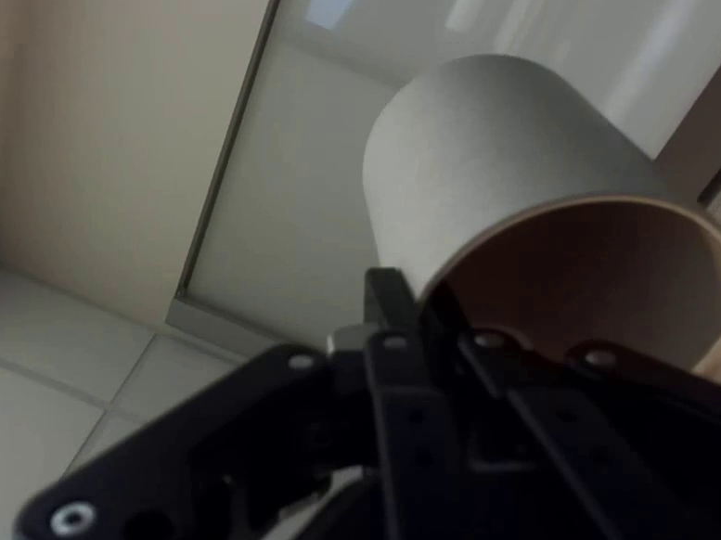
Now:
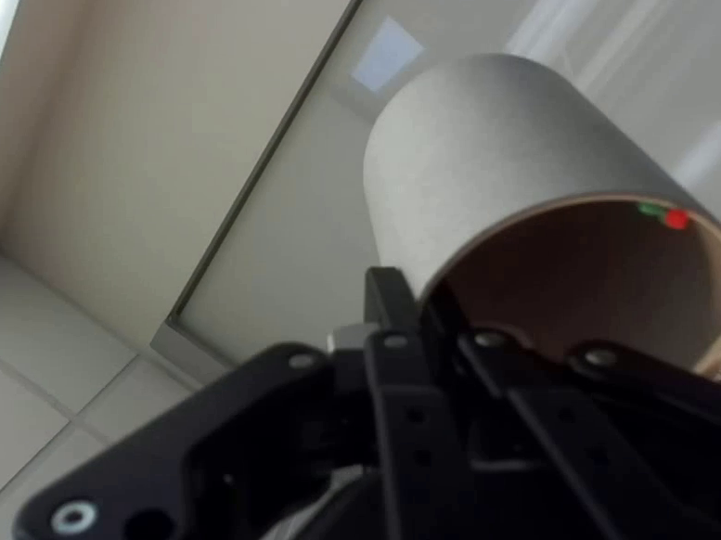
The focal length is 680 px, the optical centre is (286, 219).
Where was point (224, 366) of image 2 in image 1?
[241, 329]
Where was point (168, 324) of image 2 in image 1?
[178, 299]
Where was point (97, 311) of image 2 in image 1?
[107, 301]
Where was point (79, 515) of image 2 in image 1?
on the gripper
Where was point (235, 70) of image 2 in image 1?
[187, 36]
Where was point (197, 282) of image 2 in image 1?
[197, 253]
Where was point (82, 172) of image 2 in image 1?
[59, 170]
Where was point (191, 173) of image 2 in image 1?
[167, 148]
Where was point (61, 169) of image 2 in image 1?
[38, 171]
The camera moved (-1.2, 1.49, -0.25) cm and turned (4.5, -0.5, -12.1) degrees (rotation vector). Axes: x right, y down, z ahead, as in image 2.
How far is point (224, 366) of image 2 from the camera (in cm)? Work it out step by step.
Match in image 1: (241, 329)
Lens distortion: small
Corrected for the turn = (241, 329) rotated by (-4.5, 0.5, 12.1) degrees = (218, 373)
Parallax in y = 373 - 366 = 7 px, too small to triangulate
Depth ≈ 163.2 cm
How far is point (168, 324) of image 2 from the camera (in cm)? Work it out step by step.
Match in image 1: (178, 299)
Lens distortion: small
Corrected for the turn = (178, 299) rotated by (-4.5, 0.5, 12.1) degrees = (163, 329)
Parallax in x = 163 - 168 = -5 px, too small to triangulate
Depth ≈ 166.1 cm
